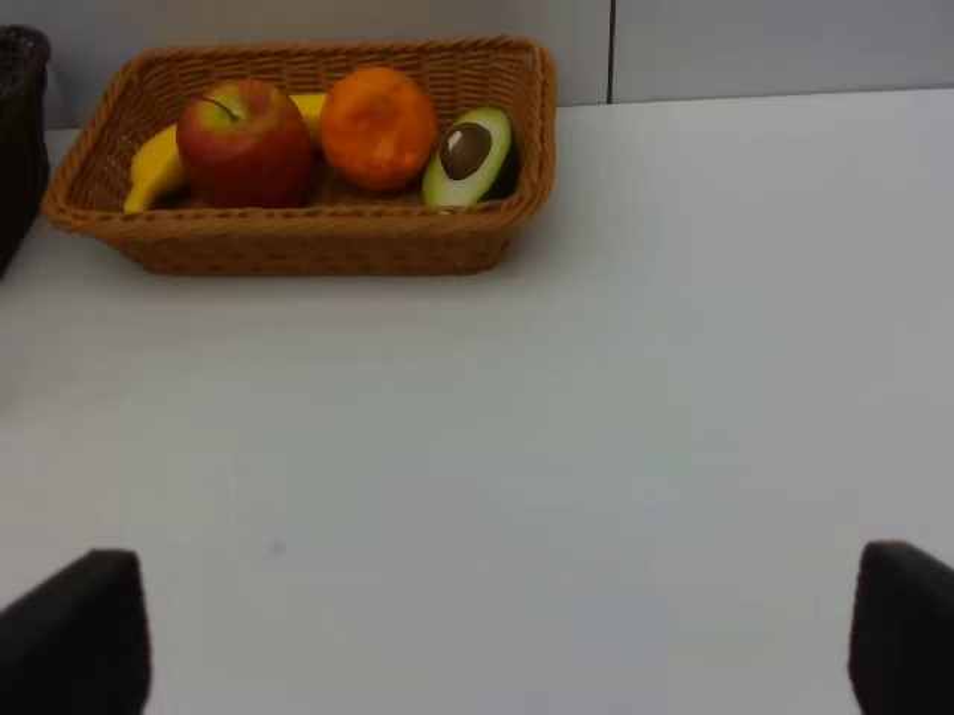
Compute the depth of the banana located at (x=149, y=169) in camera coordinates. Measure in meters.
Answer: About 0.556 meters
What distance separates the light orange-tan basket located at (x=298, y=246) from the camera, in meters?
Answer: About 0.520 meters
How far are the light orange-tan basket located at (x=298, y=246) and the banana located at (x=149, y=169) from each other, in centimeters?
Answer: About 11.7 centimeters
